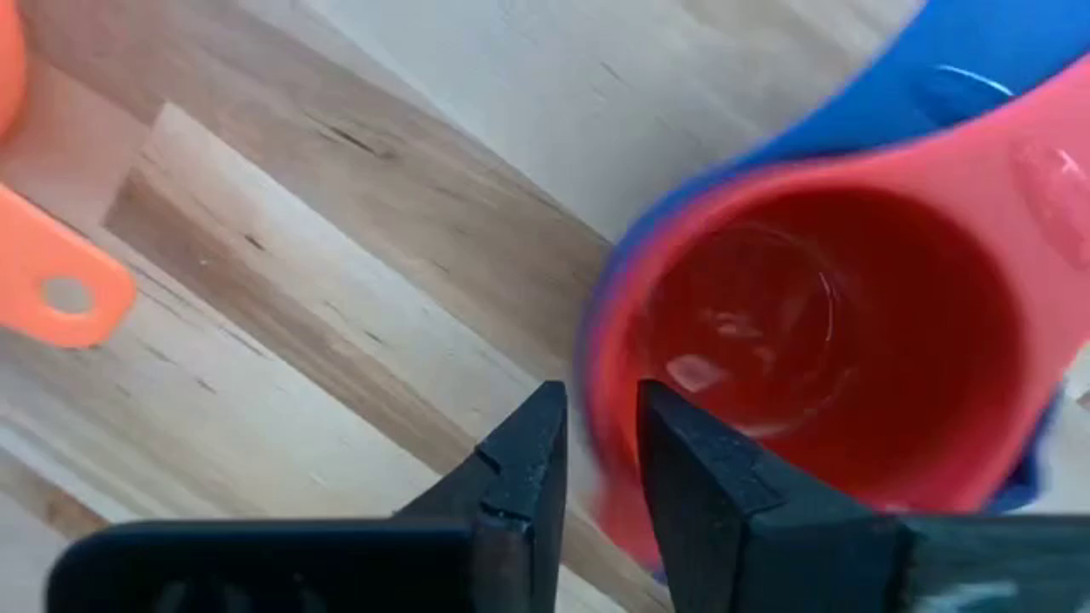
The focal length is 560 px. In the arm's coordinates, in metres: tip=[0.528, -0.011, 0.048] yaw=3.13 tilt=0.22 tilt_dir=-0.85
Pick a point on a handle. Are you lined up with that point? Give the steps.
Handle: at (46, 252)
Where the gripper would land: (617, 340)
Offset right in the picture ≈ -0.127 m
Offset up in the picture ≈ 0.027 m
Picture right, in the arm's axes = (cos(yaw), sin(yaw)) = (cos(3.13), sin(3.13)) = (-1.000, 0.012)
Picture up, in the arm's axes = (-sin(yaw), cos(yaw)) = (-0.012, -1.000)
Move = offset right * picture right + offset up * picture up = -0.127 * (-1.000, 0.012) + 0.027 * (-0.012, -1.000) = (0.127, -0.029) m
New position = tip + move = (0.528, -0.011) + (0.127, -0.029) = (0.655, -0.040) m
Length of the move = sqrt(0.127^2 + (-0.029)^2) = 0.130 m
Lined up (within 0.02 m)? 0.130 >= 0.02, so no
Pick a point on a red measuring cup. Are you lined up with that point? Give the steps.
Red measuring cup: at (849, 300)
Where the gripper would land: (617, 340)
Offset right in the picture ≈ 0.058 m
Offset up in the picture ≈ 0.015 m
Picture right, in the arm's axes = (cos(yaw), sin(yaw)) = (cos(3.13), sin(3.13)) = (-1.000, 0.012)
Picture up, in the arm's axes = (-sin(yaw), cos(yaw)) = (-0.012, -1.000)
Move = offset right * picture right + offset up * picture up = 0.058 * (-1.000, 0.012) + 0.015 * (-0.012, -1.000) = (-0.058, -0.014) m
New position = tip + move = (0.528, -0.011) + (-0.058, -0.014) = (0.470, -0.025) m
Length of the move = sqrt((-0.058)^2 + (-0.014)^2) = 0.060 m
Lined up (within 0.02 m)? 0.060 >= 0.02, so no
